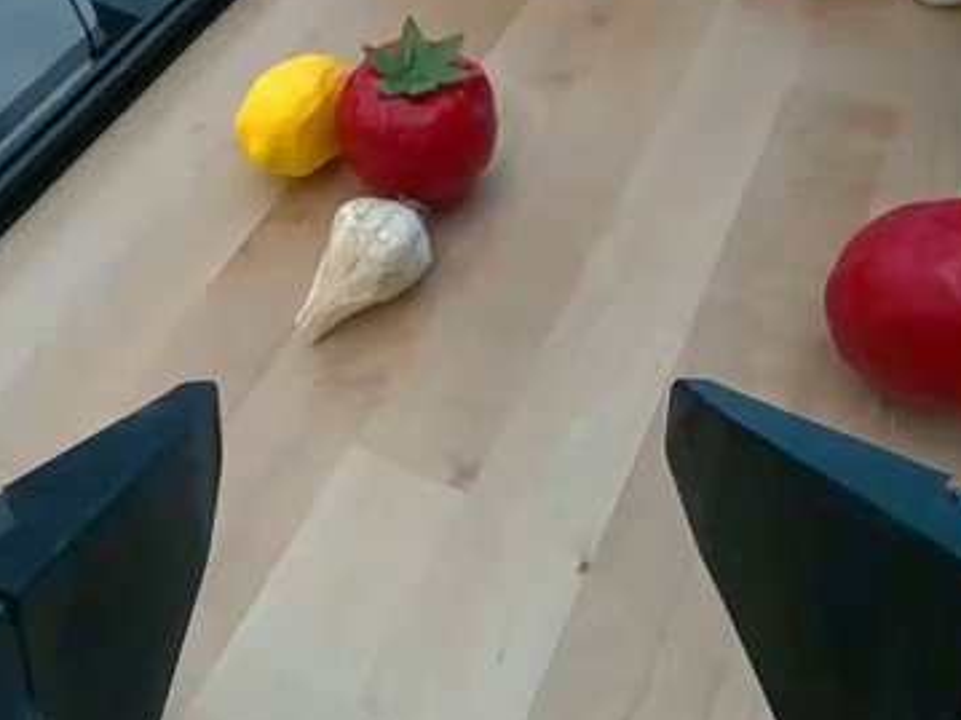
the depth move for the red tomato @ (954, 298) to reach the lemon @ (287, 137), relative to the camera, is farther
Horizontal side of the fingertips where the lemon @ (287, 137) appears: left
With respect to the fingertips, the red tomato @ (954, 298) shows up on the right side of the frame.
